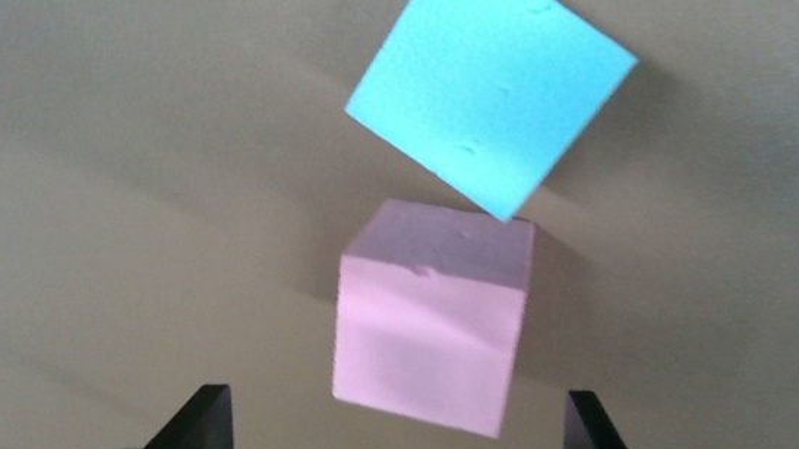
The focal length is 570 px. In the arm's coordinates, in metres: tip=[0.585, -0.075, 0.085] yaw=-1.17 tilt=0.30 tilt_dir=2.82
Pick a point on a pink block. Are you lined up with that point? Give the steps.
Pink block: at (435, 278)
Where the gripper would land: (423, 357)
Error right in the image ≈ 0.005 m
Error up in the image ≈ 0.030 m
Image right, in the arm's axes = (cos(yaw), sin(yaw)) = (cos(-1.17), sin(-1.17)) = (0.390, -0.921)
Image up, in the arm's axes = (-sin(yaw), cos(yaw)) = (0.921, 0.390)
Move = error right × image right + error up × image up = 0.005 × (0.390, -0.921) + 0.030 × (0.921, 0.390) = (0.030, 0.007) m
Goal = tip + move = (0.585, -0.075) + (0.030, 0.007) = (0.615, -0.068) m
Distance to move = √(0.030² + 0.007²) = 0.031 m
Lined up (within 0.02 m)? 0.031 ≥ 0.02, so no
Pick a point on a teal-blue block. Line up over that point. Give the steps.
Teal-blue block: at (486, 78)
Where the gripper would land: (423, 357)
Error right in the image ≈ 0.023 m
Error up in the image ≈ 0.095 m
Image right, in the arm's axes = (cos(yaw), sin(yaw)) = (cos(-1.17), sin(-1.17)) = (0.390, -0.921)
Image up, in the arm's axes = (-sin(yaw), cos(yaw)) = (0.921, 0.390)
Move = error right × image right + error up × image up = 0.023 × (0.390, -0.921) + 0.095 × (0.921, 0.390) = (0.096, 0.016) m
Goal = tip + move = (0.585, -0.075) + (0.096, 0.016) = (0.681, -0.059) m
Distance to move = √(0.096² + 0.016²) = 0.097 m
Lined up before the move (within 0.02 m)? 0.097 ≥ 0.02, so no
